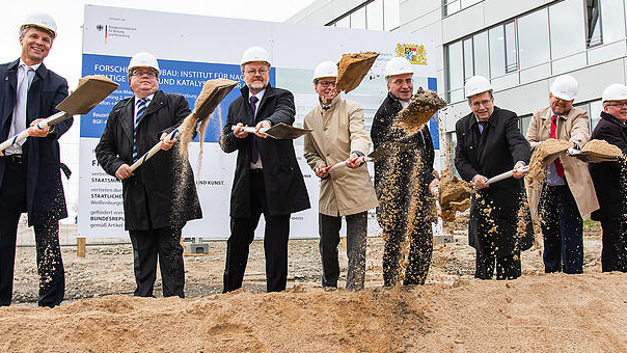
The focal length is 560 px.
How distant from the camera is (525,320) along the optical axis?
3.09 m

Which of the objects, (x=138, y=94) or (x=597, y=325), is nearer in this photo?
(x=597, y=325)

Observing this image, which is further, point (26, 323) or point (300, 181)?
point (300, 181)

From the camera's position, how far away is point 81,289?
5.35 metres

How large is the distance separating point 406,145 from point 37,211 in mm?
2571

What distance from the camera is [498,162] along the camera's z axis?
4166 millimetres

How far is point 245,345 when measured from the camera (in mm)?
2761

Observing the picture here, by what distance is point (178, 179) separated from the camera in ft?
13.6

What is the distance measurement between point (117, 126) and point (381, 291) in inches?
90.6

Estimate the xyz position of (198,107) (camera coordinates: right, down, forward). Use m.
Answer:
(-0.83, -0.50, 4.09)

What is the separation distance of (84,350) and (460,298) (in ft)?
6.82

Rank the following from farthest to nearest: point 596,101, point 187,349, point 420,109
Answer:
point 596,101 > point 420,109 > point 187,349

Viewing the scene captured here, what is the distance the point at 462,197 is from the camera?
4.19 m

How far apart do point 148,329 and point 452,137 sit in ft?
39.9

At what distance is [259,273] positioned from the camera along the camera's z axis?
6.51m

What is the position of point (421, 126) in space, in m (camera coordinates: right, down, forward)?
(0.79, -0.37, 3.99)

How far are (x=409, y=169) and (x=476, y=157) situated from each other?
0.61 m

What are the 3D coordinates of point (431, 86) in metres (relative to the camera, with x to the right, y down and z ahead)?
(1.56, -1.19, 7.27)

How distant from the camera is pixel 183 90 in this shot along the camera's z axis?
6226 millimetres

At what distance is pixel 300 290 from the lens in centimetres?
372

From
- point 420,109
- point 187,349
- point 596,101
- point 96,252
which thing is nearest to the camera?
point 187,349

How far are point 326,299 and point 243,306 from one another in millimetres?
496

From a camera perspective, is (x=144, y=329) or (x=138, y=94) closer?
(x=144, y=329)
